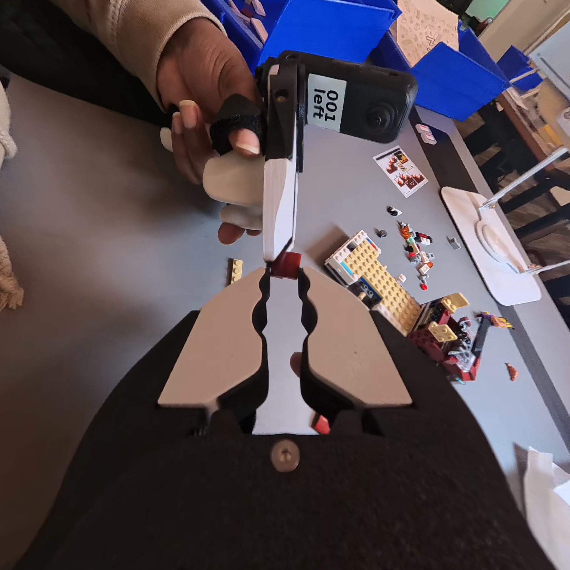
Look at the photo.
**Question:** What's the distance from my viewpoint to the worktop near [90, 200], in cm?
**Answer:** Around 18.5 cm.

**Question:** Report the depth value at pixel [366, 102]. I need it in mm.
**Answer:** Around 181 mm.

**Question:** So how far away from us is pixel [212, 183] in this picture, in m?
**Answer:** Around 0.147 m.

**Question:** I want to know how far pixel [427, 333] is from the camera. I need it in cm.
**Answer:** Around 22.2 cm.

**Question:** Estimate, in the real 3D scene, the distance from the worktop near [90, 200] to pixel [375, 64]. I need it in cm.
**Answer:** Around 65.0 cm.

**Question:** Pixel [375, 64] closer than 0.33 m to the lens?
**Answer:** No.

